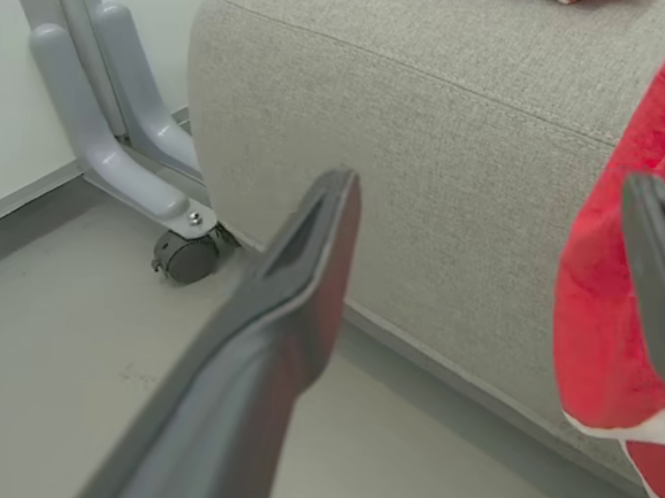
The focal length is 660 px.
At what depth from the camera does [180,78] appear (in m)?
0.849

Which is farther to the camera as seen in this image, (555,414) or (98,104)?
(98,104)

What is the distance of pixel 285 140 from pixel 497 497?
323 mm

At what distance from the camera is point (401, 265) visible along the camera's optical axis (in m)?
0.459

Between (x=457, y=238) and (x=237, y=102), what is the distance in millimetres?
209

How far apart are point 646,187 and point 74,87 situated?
749mm

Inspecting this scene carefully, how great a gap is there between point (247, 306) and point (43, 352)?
26.65 inches

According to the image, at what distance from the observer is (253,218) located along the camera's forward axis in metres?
0.574

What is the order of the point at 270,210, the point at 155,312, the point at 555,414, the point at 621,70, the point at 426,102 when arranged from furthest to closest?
1. the point at 155,312
2. the point at 270,210
3. the point at 555,414
4. the point at 426,102
5. the point at 621,70

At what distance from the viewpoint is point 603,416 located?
0.883ft

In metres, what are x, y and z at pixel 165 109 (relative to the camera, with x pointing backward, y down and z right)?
(-0.828, -0.169, -0.196)

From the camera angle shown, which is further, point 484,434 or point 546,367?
point 484,434

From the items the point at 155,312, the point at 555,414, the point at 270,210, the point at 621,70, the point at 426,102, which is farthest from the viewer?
the point at 155,312

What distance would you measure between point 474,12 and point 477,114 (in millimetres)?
79

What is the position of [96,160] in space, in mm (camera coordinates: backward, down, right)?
(-787, -101, -257)

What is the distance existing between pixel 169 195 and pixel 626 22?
521mm

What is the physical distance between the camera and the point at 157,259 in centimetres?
73.3

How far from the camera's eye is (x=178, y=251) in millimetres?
721

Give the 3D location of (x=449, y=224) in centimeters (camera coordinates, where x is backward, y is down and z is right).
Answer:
(-40.1, -1.4, 7.1)

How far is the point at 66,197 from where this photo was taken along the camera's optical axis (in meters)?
0.875

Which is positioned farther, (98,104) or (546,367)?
(98,104)

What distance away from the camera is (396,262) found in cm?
46.0

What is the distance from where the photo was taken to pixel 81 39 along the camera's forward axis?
0.740 meters
